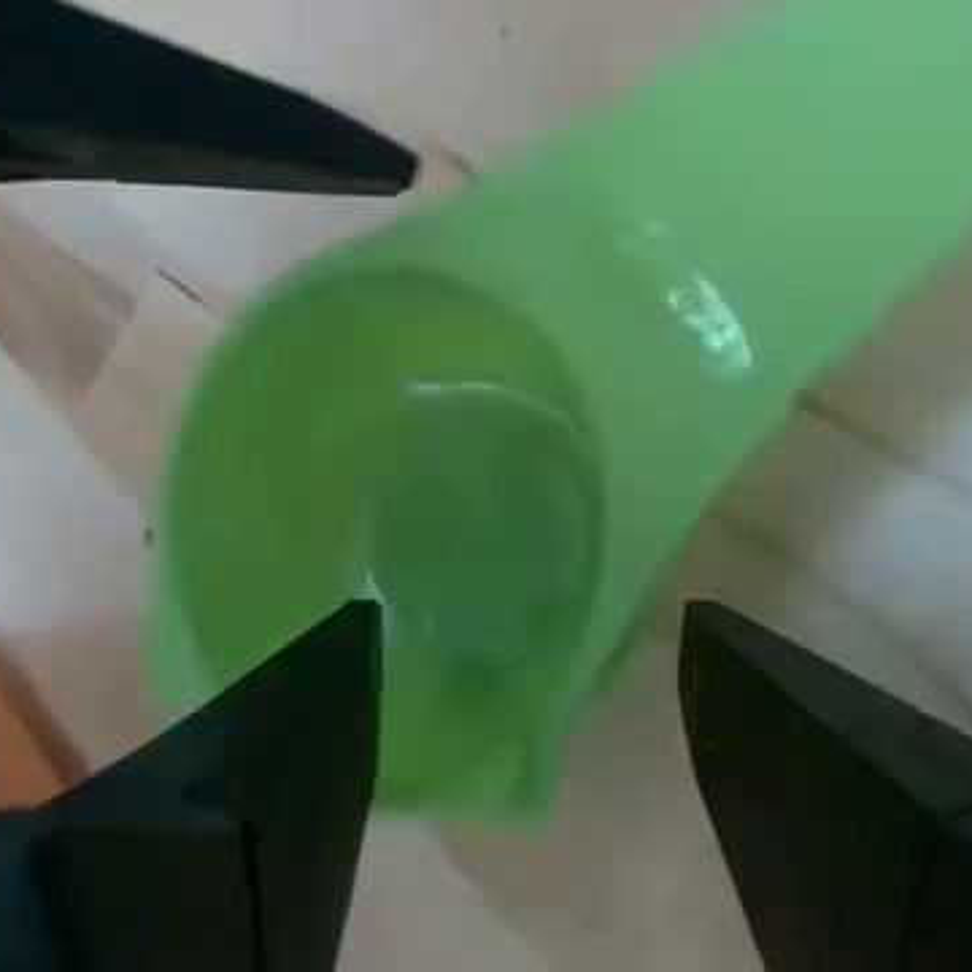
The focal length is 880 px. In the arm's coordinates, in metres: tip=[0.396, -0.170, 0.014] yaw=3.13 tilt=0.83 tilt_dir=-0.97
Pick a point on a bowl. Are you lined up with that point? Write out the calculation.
Bowl: pixel (468, 514)
Going straight down, the gripper lands at: (570, 651)
Gap right in the image ≈ -0.013 m
Gap up in the image ≈ 0.020 m
Image right, in the arm's axes = (cos(yaw), sin(yaw)) = (cos(3.13), sin(3.13)) = (-1.000, 0.012)
Image up, in the arm's axes = (-sin(yaw), cos(yaw)) = (-0.012, -1.000)
Move = gap right * image right + gap up * image up = -0.013 * (-1.000, 0.012) + 0.020 * (-0.012, -1.000) = (0.013, -0.020) m
Goal = tip + move = (0.396, -0.170) + (0.013, -0.020) = (0.409, -0.190) m
Distance to move = sqrt(0.013^2 + (-0.020)^2) = 0.024 m
Lined up (within 0.02 m)? 0.024 >= 0.02, so no
